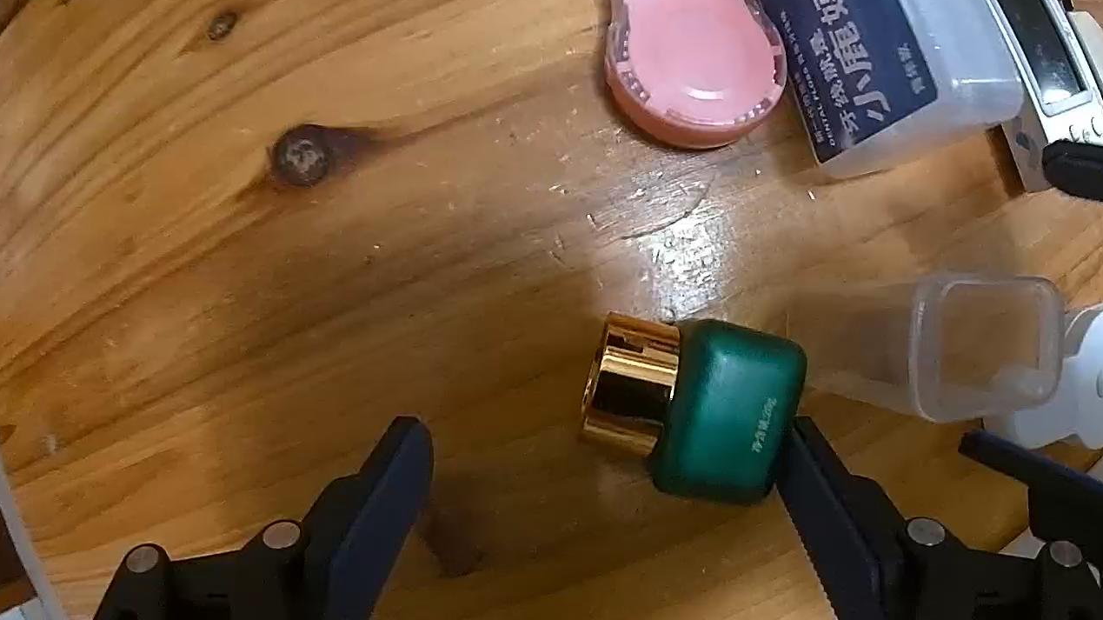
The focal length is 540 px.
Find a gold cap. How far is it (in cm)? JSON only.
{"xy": [632, 378], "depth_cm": 10.1}
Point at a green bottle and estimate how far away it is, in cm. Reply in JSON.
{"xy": [700, 398], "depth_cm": 9.7}
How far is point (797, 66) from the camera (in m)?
0.129
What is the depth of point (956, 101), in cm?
8.5
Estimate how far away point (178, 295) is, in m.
0.126
